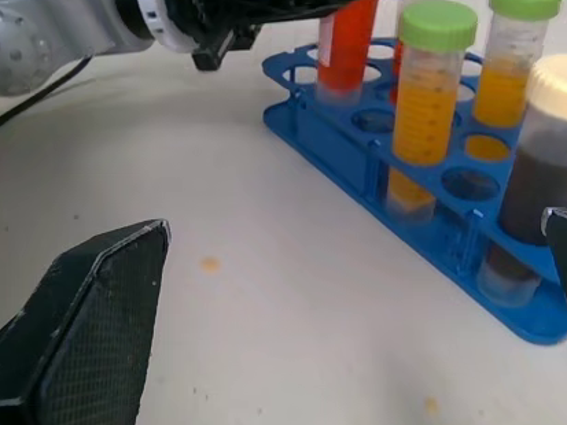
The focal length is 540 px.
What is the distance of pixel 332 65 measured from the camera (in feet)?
1.022

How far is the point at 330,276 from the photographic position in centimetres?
27.4

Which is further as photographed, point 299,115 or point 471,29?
point 299,115

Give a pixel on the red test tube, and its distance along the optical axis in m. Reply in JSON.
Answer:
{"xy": [346, 43], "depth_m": 0.301}

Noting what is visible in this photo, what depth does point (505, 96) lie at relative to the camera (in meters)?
0.286

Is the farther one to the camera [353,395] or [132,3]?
[132,3]

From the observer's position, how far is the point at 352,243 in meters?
0.293

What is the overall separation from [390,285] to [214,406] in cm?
10.2

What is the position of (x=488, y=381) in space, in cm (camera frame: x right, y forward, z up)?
(8.6, 22.7, -7.1)

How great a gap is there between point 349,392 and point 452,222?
0.339 feet

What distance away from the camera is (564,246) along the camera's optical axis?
9.0cm

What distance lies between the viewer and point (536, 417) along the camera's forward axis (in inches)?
8.45

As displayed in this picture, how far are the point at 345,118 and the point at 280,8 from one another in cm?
6.9

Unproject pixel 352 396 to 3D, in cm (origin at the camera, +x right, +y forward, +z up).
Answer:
(2.8, 22.4, -7.5)

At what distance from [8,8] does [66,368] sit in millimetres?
297

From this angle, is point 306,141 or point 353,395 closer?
point 353,395

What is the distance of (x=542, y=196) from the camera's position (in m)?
0.210

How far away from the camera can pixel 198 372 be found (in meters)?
0.235
